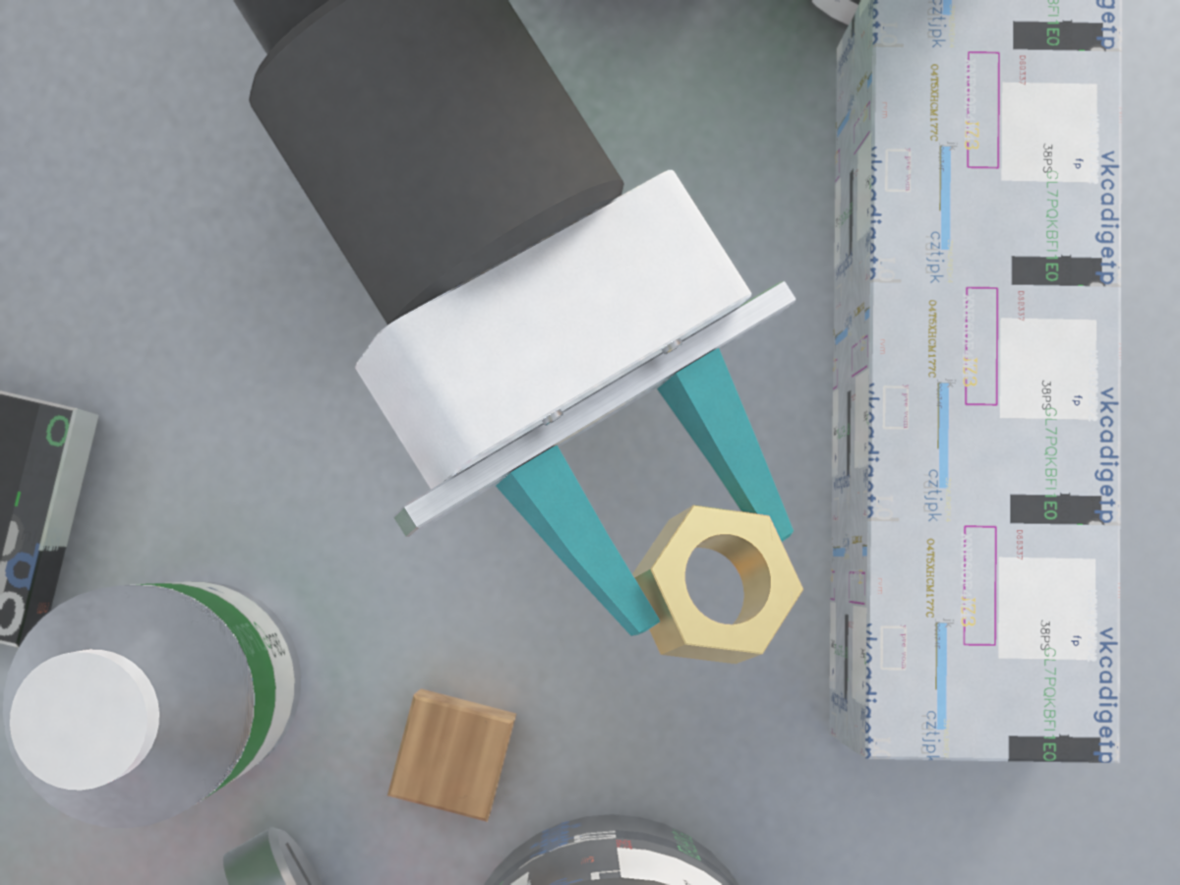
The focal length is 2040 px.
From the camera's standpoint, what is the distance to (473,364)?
1.457 feet

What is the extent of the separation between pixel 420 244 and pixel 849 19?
0.202 metres

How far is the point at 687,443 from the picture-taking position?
0.596 meters

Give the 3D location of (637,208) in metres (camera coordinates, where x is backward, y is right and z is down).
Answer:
(-0.465, 0.011, -0.053)

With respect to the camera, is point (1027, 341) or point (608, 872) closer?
point (608, 872)

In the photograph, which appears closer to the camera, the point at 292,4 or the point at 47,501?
the point at 292,4

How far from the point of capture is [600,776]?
0.590 meters

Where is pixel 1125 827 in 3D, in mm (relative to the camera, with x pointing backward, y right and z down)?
(-590, 155, 112)

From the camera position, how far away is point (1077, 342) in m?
0.522

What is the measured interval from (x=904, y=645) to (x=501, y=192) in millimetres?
164

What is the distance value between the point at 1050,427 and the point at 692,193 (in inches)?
5.40

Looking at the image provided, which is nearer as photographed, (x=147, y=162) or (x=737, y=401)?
(x=737, y=401)

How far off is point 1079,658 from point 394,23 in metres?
0.234

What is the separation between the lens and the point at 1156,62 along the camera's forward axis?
60.4 centimetres

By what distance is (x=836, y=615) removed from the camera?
1.900 feet

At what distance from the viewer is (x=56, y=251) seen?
23.55 inches

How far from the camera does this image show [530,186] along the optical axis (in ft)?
1.451
